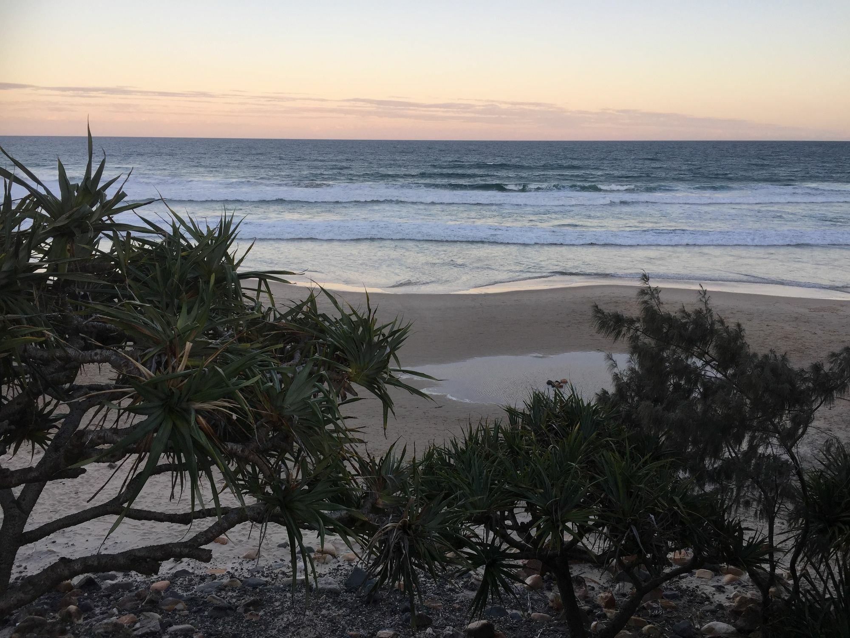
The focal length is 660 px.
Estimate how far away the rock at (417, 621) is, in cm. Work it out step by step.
Edge pixels: (401, 620), (432, 619)
Real span ≈ 19.3 cm
Span in pixels = √((432 − 401)² + (620 − 619)²) = 31 px
Distance = focal length × real span / span in pixels = 660 × 19.3 / 31 = 410.9 cm
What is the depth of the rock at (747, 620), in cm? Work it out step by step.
Edge pixels: (758, 605), (738, 631)
Real span ≈ 20.6 cm
Span in pixels = √((758 − 738)² + (631 − 605)²) = 33 px
Distance = focal length × real span / span in pixels = 660 × 20.6 / 33 = 412.0 cm
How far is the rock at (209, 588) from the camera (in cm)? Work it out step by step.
Edge pixels: (196, 591), (223, 583)
Real span ≈ 20.0 cm
Span in pixels = √((223 − 196)² + (591 − 583)²) = 28 px
Distance = focal length × real span / span in pixels = 660 × 20.0 / 28 = 471.4 cm
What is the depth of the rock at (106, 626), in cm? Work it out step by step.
Edge pixels: (94, 634), (121, 622)
Real span ≈ 17.9 cm
Span in pixels = √((121 − 94)² + (634 − 622)²) = 30 px
Distance = focal length × real span / span in pixels = 660 × 17.9 / 30 = 393.8 cm
